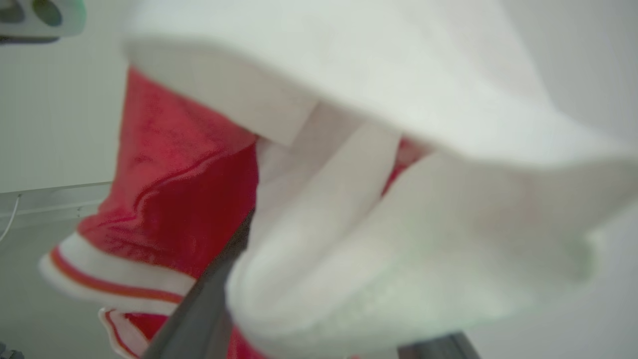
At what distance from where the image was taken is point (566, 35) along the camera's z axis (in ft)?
1.15

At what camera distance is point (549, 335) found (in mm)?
415

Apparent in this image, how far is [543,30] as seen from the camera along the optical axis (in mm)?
373

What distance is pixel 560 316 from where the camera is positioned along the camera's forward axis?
39.9 centimetres

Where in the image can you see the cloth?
(349,199)

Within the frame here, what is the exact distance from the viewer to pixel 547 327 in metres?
0.42

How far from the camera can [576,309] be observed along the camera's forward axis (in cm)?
38.0

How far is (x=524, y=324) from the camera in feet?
1.46
